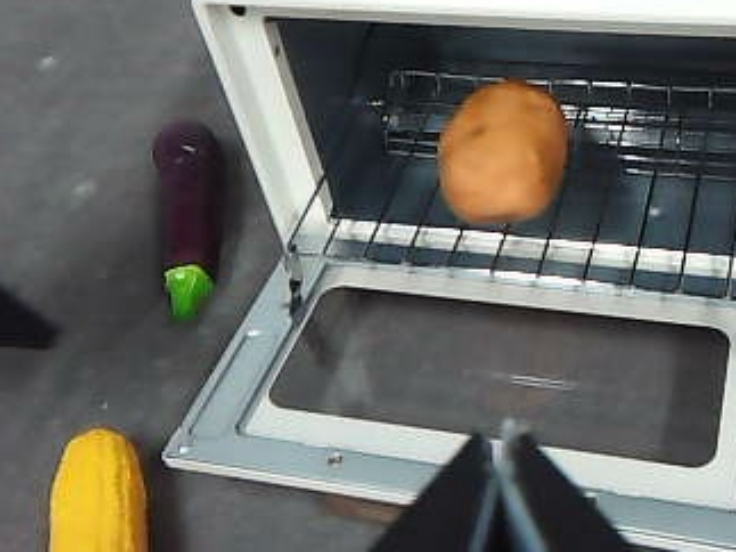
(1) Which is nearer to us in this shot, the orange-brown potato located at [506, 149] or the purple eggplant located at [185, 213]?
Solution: the orange-brown potato
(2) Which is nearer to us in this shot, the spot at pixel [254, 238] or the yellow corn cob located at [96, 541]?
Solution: the yellow corn cob located at [96, 541]
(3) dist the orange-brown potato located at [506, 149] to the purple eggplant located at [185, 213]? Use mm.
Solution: 248 millimeters
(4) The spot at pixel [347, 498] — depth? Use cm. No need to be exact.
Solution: 53 centimeters
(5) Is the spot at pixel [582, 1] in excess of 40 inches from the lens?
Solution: nope
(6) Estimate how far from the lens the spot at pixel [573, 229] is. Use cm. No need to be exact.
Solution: 56 centimeters
